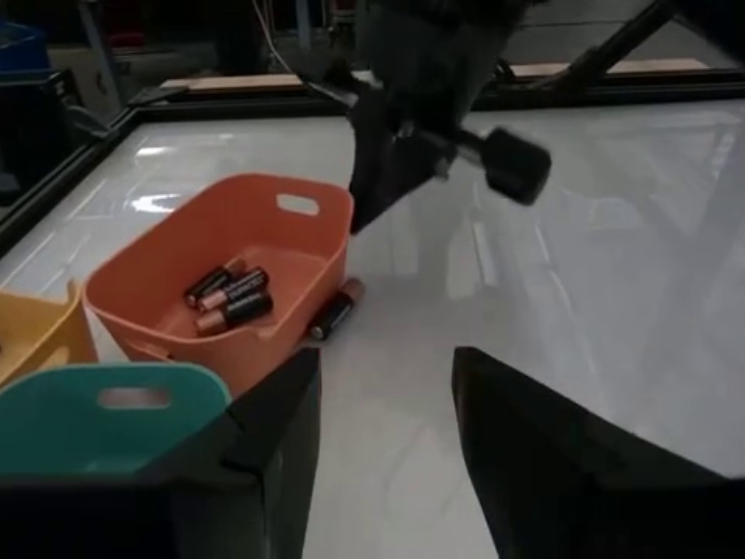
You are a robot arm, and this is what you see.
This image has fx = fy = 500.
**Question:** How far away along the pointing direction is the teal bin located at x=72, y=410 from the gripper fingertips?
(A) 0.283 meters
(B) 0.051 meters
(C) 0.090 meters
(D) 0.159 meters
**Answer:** (C)

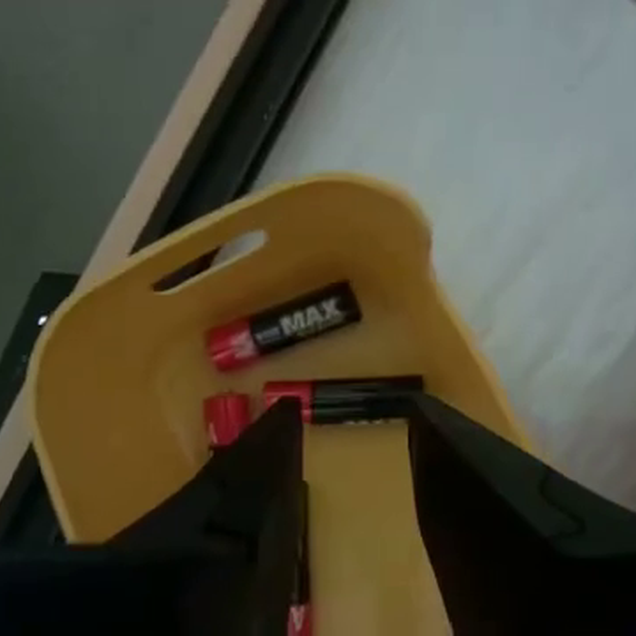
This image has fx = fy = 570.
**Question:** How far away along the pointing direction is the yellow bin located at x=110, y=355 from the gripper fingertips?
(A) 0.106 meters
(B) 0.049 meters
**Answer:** (B)

